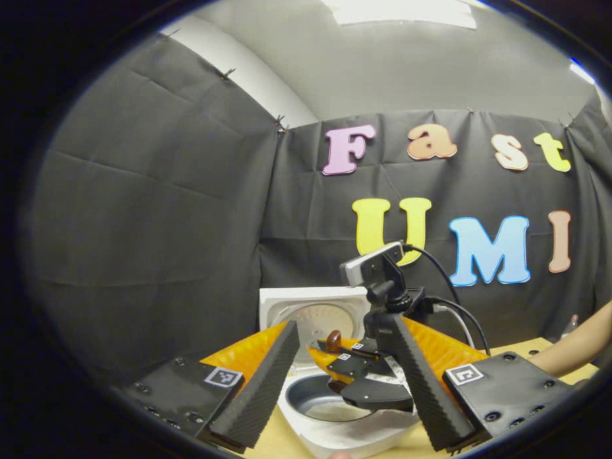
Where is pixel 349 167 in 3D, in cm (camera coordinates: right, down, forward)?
(21.3, -36.1, 101.6)

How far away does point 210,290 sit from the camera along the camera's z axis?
83.4cm

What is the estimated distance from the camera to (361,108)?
2204mm

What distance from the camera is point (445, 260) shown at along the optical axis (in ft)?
2.304

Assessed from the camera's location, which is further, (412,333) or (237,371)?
(412,333)

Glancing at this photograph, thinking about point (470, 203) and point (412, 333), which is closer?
point (412, 333)

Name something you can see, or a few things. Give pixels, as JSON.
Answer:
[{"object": "open rice cooker", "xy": [340, 419]}]

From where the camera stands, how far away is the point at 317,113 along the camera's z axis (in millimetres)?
2483

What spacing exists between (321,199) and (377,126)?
582mm

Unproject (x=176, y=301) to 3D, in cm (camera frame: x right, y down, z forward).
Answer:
(-53.7, 31.5, 68.6)

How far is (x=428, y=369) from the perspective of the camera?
6.4 cm

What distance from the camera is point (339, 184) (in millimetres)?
1020

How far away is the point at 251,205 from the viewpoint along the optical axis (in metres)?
1.079

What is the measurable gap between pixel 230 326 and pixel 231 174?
833mm

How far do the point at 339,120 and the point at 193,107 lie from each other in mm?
855

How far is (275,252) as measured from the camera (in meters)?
1.067

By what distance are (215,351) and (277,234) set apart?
746mm

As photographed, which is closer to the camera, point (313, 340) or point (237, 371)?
point (237, 371)
